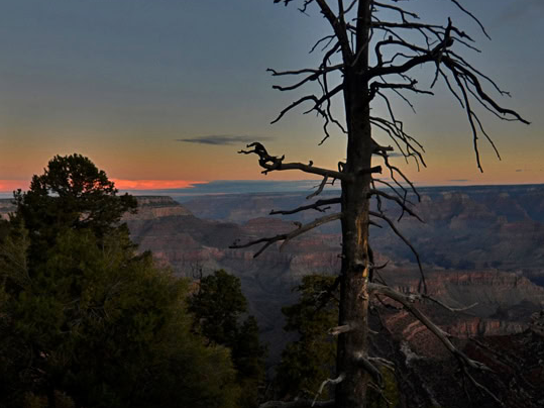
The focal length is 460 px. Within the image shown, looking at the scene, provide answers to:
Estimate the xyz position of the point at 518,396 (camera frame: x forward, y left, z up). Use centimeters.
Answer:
(4828, -2643, -2049)

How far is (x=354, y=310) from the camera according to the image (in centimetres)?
565

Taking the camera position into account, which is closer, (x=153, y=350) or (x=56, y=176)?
(x=153, y=350)

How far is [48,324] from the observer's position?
51.9ft

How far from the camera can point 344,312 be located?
564cm

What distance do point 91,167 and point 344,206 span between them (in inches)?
1040

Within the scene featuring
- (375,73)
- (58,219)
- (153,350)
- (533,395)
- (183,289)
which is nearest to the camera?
(375,73)

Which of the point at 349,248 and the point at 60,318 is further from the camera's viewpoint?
the point at 60,318

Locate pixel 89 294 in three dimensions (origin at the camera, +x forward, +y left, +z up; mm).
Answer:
(17731, 6401, -3165)

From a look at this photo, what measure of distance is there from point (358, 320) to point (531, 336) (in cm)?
6437

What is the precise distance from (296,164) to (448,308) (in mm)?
2608

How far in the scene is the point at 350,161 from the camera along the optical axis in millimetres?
5718

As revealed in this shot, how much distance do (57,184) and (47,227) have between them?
2.83m

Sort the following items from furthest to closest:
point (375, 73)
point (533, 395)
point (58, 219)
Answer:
point (533, 395)
point (58, 219)
point (375, 73)

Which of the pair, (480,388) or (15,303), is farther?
(15,303)

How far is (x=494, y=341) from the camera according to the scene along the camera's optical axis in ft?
219

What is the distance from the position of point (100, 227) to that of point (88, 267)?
461 inches

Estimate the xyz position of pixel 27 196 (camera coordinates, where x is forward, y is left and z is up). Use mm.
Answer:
(28763, 13940, 549)

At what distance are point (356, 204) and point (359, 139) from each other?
806 millimetres

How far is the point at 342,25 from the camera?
5474 mm

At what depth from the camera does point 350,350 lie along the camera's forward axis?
18.7 ft

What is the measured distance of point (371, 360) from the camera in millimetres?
6263

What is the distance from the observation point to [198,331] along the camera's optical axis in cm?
2524
